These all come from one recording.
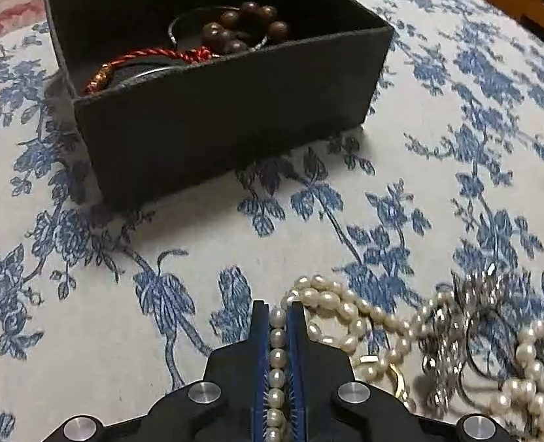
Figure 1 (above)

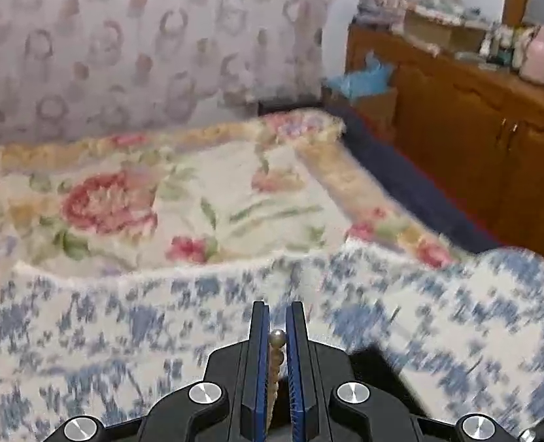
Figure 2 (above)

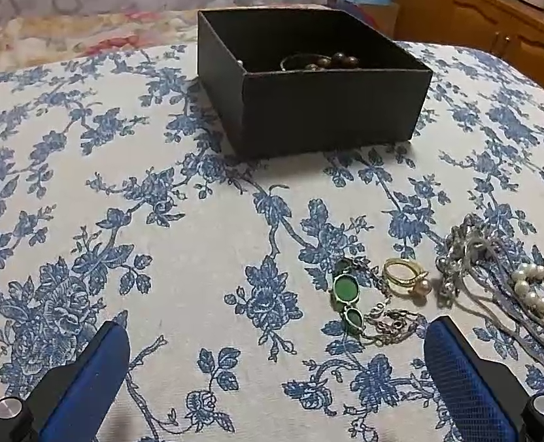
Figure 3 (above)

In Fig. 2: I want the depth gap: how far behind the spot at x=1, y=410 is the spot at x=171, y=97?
It's 1669 mm deeper.
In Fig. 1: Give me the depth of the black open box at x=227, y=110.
Its depth is about 137 mm.
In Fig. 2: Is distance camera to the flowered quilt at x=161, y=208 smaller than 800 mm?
no
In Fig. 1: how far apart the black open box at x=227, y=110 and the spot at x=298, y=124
It's about 39 mm.
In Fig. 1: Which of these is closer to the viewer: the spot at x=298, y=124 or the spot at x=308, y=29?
The spot at x=298, y=124.
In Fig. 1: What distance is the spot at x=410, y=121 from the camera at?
It's roughly 202 mm from the lens.
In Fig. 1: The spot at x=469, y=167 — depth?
Estimated at 187 mm.
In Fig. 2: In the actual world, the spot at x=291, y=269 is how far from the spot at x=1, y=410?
About 559 mm.
